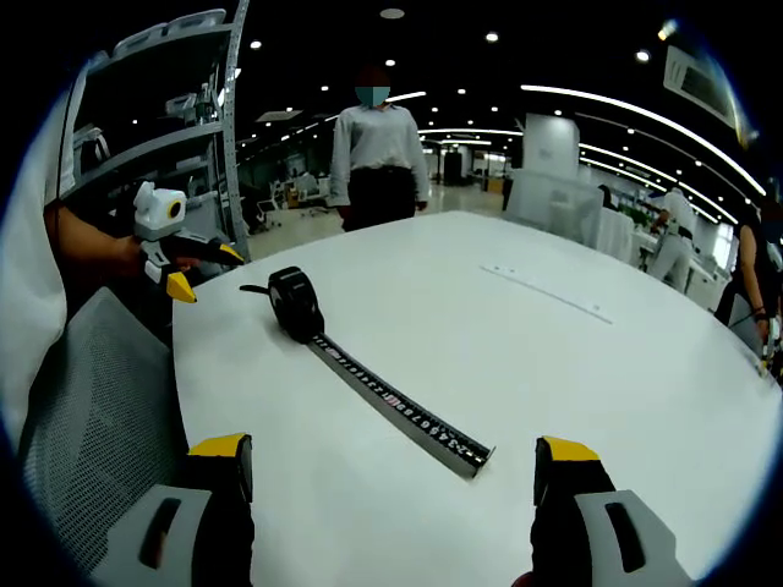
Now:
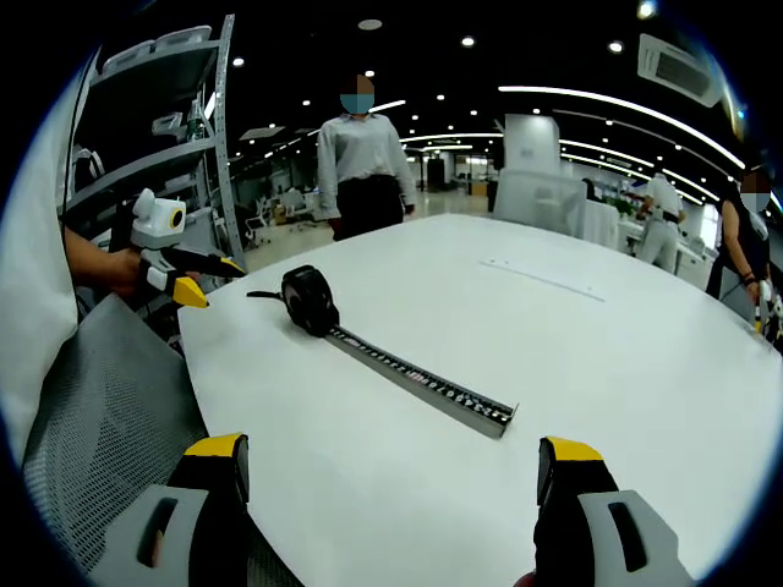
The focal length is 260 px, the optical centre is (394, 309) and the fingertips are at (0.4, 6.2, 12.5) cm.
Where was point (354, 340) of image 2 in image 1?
[335, 351]
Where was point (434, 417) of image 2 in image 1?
[406, 447]
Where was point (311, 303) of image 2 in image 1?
[294, 308]
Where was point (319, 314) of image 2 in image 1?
[303, 320]
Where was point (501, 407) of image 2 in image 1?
[478, 447]
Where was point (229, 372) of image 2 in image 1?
[211, 373]
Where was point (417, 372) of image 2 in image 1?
[394, 395]
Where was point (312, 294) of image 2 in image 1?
[294, 299]
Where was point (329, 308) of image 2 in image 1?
[314, 313]
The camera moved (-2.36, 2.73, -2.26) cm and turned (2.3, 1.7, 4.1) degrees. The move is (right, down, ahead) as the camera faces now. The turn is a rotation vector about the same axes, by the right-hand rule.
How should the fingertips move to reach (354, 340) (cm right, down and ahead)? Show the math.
In image 1: (335, 351)
Lens distortion: small
Corrected for the turn = (335, 351) rotated by (-2.3, -1.7, -4.1) degrees = (330, 367)
Shift in y = 367 - 340 = 27 px
Pixels from centre = 367 - 309 = 58 px
Depth = (focal length * move down - pixels from centre * move ahead) / shift = (260 * 2.73 - 58 * (-2.26)) / 27 = (709.8 - (-131.08)) / 27 = 840.88 / 27 = 31.1 cm
Right of the camera = (x - centre x) * depth / focal length = (354 - 394) * 31.1 / 260 = -4.8 cm
Down from the camera = (y - centre y) * depth / focal length = (340 - 309) * 31.1 / 260 = 3.7 cm
From the fingertips = (right, down, depth) - fingertips = (-4.8, 3.7, 31.1) - (0.4, 6.2, 12.5) = (-5.2, -2.5, 18.6) cm
Between the fingers? no
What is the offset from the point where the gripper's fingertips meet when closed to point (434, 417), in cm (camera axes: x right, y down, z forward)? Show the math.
In image 1: (406, 447)
Lens distortion: too large to triangulate
Depth by eye: about 21.6 cm
Right of the camera: about 3.6 cm
Down from the camera: about 9.6 cm
From the fingertips = (right, down, depth) - fingertips = (3.6, 9.6, 21.6) - (0.4, 6.2, 12.5) = (3.2, 3.4, 9.1) cm
Between the fingers? no
